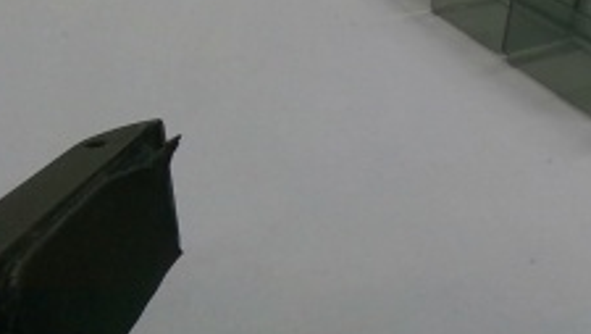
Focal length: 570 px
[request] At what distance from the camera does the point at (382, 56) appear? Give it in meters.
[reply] Around 0.275 m.
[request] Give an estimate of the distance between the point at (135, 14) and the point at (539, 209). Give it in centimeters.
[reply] Around 23.4 cm.
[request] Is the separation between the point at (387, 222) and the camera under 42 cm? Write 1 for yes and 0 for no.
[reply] 1
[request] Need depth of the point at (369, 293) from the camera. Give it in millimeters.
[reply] Around 168 mm.
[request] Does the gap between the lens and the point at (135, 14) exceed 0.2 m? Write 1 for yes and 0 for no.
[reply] 1
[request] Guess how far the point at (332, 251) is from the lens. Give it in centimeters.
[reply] Around 18.2 cm.
